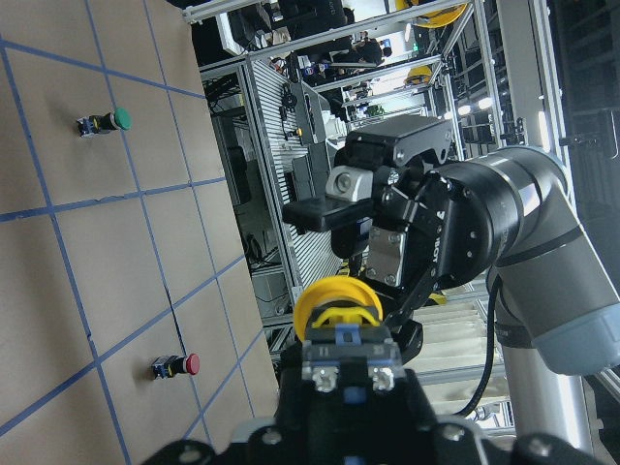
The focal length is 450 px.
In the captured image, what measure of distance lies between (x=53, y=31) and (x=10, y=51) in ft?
0.396

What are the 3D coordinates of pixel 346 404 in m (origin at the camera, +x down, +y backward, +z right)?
(0.050, -0.131, 0.010)

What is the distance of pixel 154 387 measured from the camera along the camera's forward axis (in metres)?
0.820

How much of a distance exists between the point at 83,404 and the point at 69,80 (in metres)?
0.516

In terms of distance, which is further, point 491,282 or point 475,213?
point 491,282

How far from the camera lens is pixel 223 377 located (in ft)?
3.586

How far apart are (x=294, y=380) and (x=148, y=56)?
1.057 meters

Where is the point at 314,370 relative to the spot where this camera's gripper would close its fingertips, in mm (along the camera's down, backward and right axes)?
(-16, 23, -12)

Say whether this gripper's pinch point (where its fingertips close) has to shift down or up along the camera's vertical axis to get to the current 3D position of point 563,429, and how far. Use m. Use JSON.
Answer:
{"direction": "down", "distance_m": 0.128}

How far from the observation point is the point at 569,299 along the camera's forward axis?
0.346 m

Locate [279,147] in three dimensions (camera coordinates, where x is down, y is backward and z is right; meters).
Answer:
(-0.396, -2.054, -0.152)

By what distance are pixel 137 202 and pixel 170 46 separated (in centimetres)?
49.9

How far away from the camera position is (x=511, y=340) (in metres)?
0.441

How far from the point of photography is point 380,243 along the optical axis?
235mm

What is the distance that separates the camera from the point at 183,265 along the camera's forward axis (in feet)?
3.290

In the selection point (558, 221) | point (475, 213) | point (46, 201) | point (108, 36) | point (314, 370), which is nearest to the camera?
point (314, 370)

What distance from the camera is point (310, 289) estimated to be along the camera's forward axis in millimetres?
194

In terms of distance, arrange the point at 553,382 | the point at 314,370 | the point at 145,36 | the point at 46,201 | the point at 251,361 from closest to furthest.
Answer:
the point at 314,370
the point at 553,382
the point at 46,201
the point at 145,36
the point at 251,361

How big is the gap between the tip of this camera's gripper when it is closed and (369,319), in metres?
0.028

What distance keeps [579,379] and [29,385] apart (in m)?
0.633

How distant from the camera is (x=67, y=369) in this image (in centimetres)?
63.3

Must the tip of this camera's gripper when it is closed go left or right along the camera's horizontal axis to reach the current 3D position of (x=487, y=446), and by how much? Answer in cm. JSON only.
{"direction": "right", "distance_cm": 3.2}

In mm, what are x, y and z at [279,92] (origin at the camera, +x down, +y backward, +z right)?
(-715, -2263, -167)

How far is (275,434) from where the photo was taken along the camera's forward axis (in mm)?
112

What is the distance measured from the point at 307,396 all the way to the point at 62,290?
2.079 feet

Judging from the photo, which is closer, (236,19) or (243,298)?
(243,298)

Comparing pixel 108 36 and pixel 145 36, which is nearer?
pixel 108 36
